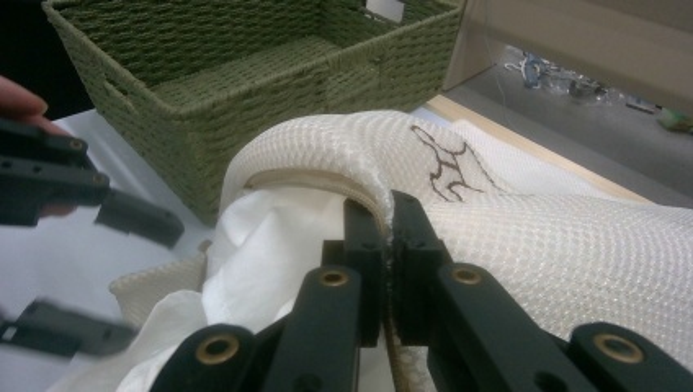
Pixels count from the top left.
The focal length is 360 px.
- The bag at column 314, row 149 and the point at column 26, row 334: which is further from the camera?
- The point at column 26, row 334.
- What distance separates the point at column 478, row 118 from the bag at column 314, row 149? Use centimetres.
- 42.7 cm.
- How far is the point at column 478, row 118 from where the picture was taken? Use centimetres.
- 48.5 cm.
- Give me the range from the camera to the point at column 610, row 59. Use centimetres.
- 128.6 cm.
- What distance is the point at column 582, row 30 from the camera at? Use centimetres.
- 131.1 cm.
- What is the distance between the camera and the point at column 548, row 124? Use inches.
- 65.8 in.
